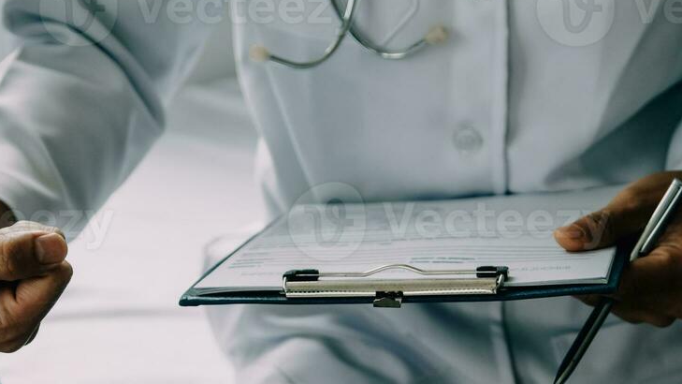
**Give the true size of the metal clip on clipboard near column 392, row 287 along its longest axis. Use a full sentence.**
Measured end to end, the metal clip on clipboard near column 392, row 287 is approximately 4.4 in.

